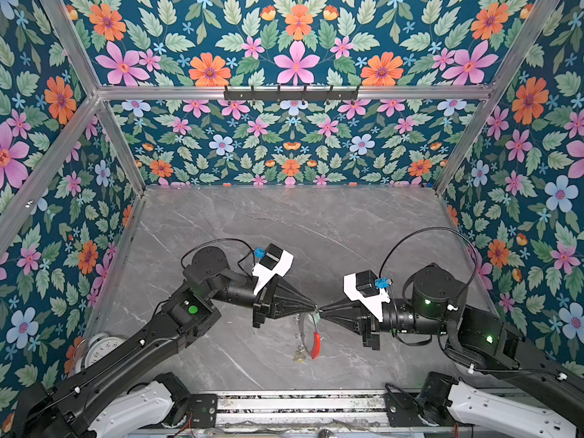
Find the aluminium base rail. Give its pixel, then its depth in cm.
(369, 409), 76.5 cm
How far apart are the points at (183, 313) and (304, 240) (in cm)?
60.7
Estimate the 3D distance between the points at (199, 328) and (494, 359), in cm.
44.7
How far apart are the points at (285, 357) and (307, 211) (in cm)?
51.3
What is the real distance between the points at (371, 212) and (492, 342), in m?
0.727
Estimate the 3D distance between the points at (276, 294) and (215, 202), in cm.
72.1
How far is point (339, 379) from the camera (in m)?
0.805
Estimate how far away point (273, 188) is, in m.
1.251
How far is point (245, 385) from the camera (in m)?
0.800
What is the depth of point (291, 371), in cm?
81.5
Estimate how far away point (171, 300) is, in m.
0.551
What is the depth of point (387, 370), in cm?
81.9
